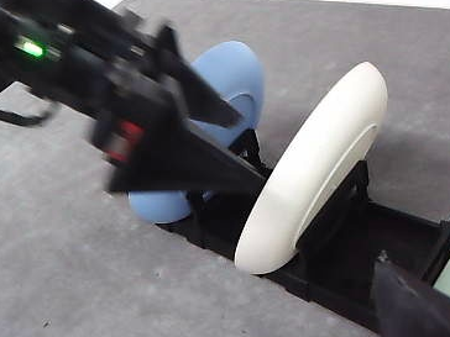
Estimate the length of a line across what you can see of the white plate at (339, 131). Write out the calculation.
Physical size ≈ 17.9 cm
Opposite edges: (241, 269), (380, 74)
Size in the image = √((380 - 241)² + (269 - 74)²) = 239 px
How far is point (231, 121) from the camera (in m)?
0.42
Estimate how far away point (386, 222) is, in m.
0.52
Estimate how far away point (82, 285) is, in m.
0.59
